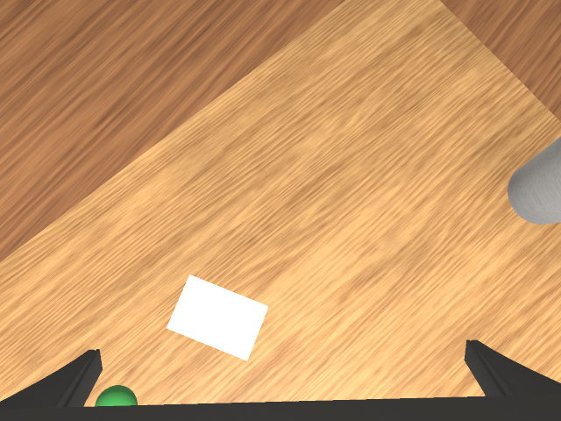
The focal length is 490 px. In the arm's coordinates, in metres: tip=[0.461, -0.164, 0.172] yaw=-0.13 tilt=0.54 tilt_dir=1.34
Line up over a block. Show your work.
Block: pixel (217, 317)
Going straight down, the gripper lands at: (263, 331)
Error right in the picture ≈ -0.028 m
Error up in the picture ≈ 0.009 m
Picture right, in the arm's axes = (cos(yaw), sin(yaw)) = (cos(-0.13), sin(-0.13)) = (0.992, -0.130)
Picture up, in the arm's axes = (-sin(yaw), cos(yaw)) = (0.130, 0.992)
Move = error right × picture right + error up × picture up = -0.028 × (0.992, -0.130) + 0.009 × (0.130, 0.992) = (-0.027, 0.013) m
Goal = tip + move = (0.461, -0.164) + (-0.027, 0.013) = (0.434, -0.151) m
Distance to move = √((-0.027)² + 0.013²) = 0.030 m
Lined up to begin with (within 0.02 m)? 0.030 ≥ 0.02, so no
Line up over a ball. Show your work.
Ball: pixel (117, 396)
Going straight down, the gripper lands at: (263, 331)
Error right in the picture ≈ -0.092 m
Error up in the picture ≈ -0.036 m
Picture right, in the arm's axes = (cos(yaw), sin(yaw)) = (cos(-0.13), sin(-0.13)) = (0.992, -0.130)
Picture up, in the arm's axes = (-sin(yaw), cos(yaw)) = (0.130, 0.992)
Move = error right × picture right + error up × picture up = -0.092 × (0.992, -0.130) + (-0.036) × (0.130, 0.992) = (-0.096, -0.024) m
Goal = tip + move = (0.461, -0.164) + (-0.096, -0.024) = (0.365, -0.188) m
Distance to move = √((-0.096)² + (-0.024)²) = 0.099 m
Lined up to begin with (within 0.02 m)? 0.099 ≥ 0.02, so no
